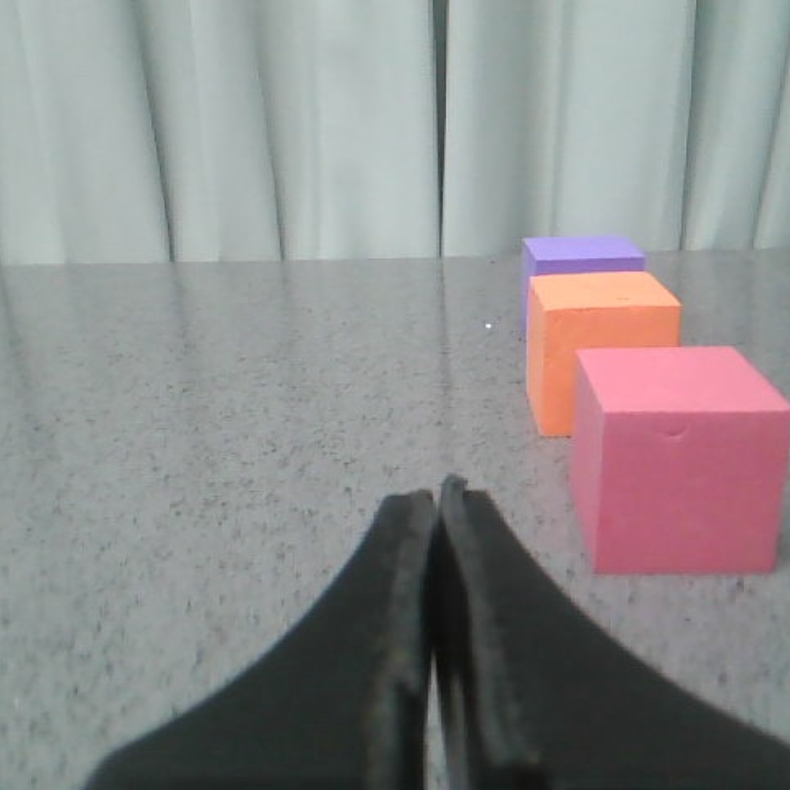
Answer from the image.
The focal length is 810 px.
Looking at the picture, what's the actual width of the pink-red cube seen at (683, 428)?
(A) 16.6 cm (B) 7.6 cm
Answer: (B) 7.6 cm
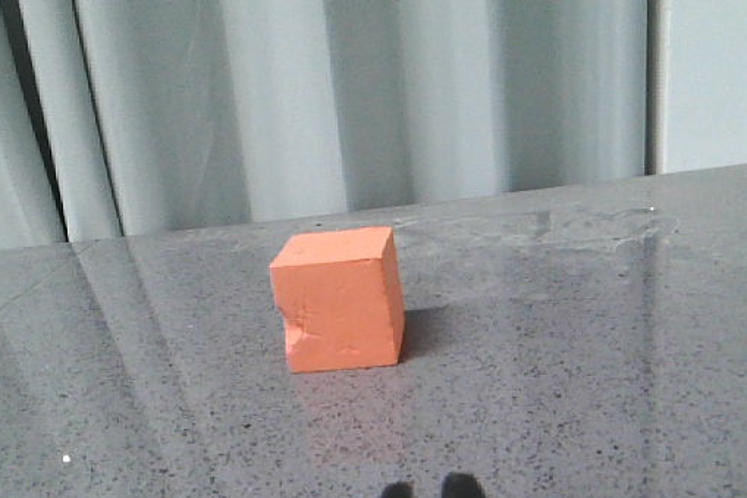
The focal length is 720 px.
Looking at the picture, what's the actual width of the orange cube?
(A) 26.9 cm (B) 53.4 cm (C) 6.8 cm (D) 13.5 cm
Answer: (C) 6.8 cm
